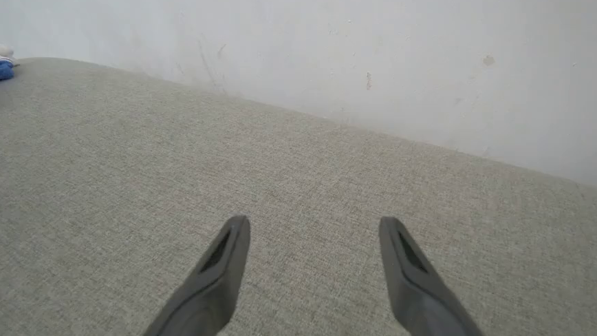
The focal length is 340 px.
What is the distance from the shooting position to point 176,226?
7.61 inches

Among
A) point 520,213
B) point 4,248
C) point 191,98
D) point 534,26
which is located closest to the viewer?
point 4,248

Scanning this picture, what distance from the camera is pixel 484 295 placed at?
6.21 inches

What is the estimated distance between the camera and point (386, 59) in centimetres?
38.4

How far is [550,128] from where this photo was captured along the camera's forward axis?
0.332 metres

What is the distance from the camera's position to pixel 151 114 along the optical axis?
0.319 metres

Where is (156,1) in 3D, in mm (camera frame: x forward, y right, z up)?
(516, -210, 246)

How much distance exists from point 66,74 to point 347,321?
44.8 cm

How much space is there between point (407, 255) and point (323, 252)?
9.1cm

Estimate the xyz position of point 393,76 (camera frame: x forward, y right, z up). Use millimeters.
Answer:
(392, 109, 106)

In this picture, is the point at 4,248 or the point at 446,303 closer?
the point at 446,303

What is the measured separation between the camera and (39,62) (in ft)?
1.556

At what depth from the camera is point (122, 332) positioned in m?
0.143

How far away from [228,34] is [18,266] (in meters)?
0.392

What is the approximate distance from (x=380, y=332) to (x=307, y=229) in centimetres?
6.9

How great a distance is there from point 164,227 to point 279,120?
0.160 m

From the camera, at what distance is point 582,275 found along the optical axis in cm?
16.8

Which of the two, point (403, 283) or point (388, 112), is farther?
point (388, 112)

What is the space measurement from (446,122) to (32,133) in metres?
0.403

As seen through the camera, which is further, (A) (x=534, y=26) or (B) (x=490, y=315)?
(A) (x=534, y=26)

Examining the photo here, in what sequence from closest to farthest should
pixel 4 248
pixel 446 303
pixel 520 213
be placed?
pixel 446 303 < pixel 4 248 < pixel 520 213

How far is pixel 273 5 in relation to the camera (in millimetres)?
422

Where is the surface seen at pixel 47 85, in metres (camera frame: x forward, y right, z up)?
(0.384, -0.277, 0.090)
